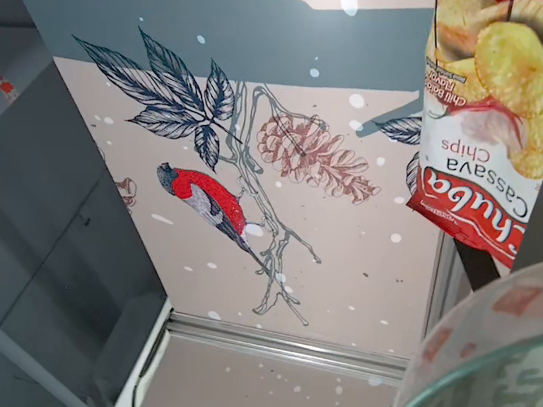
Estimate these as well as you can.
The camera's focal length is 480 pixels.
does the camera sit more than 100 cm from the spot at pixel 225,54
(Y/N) N.
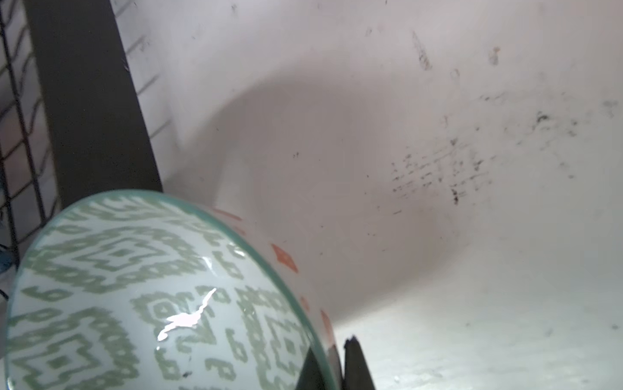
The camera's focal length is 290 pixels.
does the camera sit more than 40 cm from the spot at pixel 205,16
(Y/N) N.
